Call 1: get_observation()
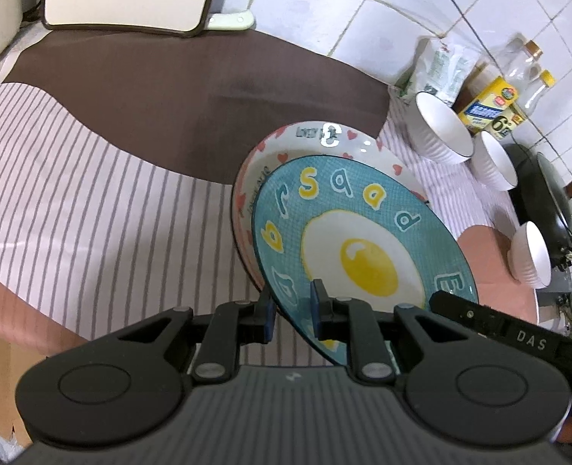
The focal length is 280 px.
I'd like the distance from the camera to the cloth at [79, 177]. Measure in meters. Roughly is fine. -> 0.17 m
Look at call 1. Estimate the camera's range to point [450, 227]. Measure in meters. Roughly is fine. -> 0.32 m
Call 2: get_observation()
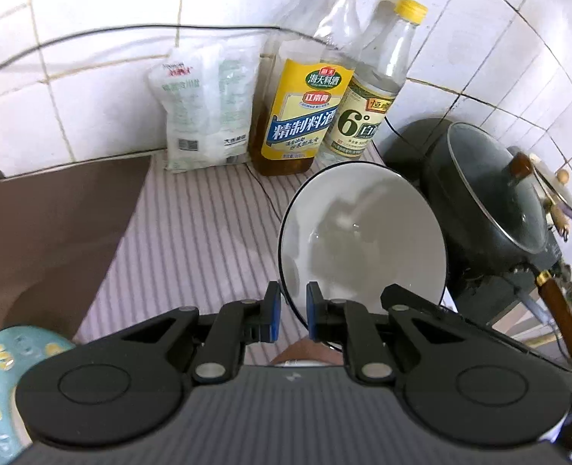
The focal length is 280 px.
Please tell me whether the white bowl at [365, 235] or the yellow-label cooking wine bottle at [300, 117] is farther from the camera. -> the yellow-label cooking wine bottle
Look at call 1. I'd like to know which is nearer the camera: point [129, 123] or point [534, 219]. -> point [129, 123]
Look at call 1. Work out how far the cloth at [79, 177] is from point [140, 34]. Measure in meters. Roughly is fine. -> 0.23 m
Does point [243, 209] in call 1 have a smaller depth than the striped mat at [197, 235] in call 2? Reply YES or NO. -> YES
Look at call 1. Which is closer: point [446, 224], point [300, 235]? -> point [300, 235]
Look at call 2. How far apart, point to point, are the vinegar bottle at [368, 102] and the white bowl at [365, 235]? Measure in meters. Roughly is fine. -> 0.18 m
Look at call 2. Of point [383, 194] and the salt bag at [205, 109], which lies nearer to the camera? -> point [383, 194]
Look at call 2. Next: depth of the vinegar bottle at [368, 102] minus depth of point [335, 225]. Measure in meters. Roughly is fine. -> 0.10 m
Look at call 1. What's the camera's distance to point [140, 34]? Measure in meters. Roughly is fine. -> 0.26 m
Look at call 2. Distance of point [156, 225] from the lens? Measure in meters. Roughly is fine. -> 0.28 m
